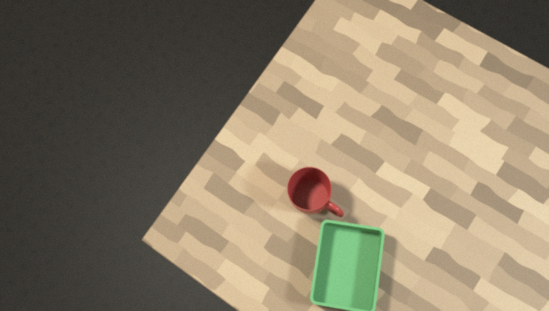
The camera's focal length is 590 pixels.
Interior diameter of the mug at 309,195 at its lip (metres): 0.074
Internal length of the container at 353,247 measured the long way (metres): 0.136
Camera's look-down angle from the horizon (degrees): 74
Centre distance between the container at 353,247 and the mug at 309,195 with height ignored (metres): 0.143
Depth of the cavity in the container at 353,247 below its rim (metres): 0.041
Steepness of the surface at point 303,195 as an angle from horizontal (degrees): 0
